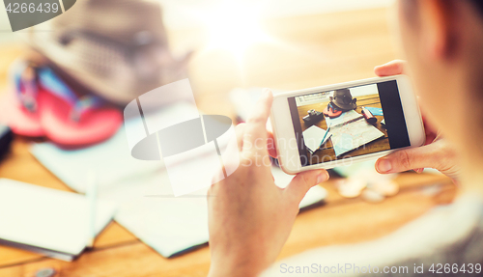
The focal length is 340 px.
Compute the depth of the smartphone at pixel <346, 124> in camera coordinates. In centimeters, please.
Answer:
27.3
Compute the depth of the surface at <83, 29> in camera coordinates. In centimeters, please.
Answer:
31.3
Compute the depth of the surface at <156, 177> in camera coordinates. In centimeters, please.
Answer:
31.3
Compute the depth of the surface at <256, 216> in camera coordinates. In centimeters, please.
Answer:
24.7
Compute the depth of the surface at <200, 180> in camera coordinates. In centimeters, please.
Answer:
31.2
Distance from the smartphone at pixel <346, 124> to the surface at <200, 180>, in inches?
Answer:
5.5
